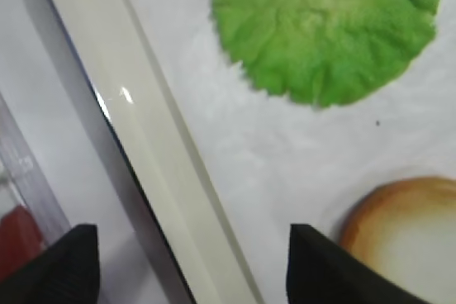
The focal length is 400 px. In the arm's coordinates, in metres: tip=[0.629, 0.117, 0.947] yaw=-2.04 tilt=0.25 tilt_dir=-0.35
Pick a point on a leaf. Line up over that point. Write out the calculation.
Leaf: at (324, 30)
Going straight down, the gripper lands at: (198, 187)
Gap right in the image ~ 0.065 m
Gap up in the image ~ 0.084 m
Image right, in the arm's axes = (cos(yaw), sin(yaw)) = (cos(-2.04), sin(-2.04)) = (-0.452, -0.892)
Image up, in the arm's axes = (-sin(yaw), cos(yaw)) = (0.892, -0.452)
Move = gap right * image right + gap up * image up = 0.065 * (-0.452, -0.892) + 0.084 * (0.892, -0.452) = (0.046, -0.096) m
New position = tip + move = (0.629, 0.117) + (0.046, -0.096) = (0.675, 0.021) m
Length of the move = sqrt(0.046**2 + (-0.096)**2) = 0.106 m
Already lined up (within 0.02 m)? 0.106 >= 0.02, so no
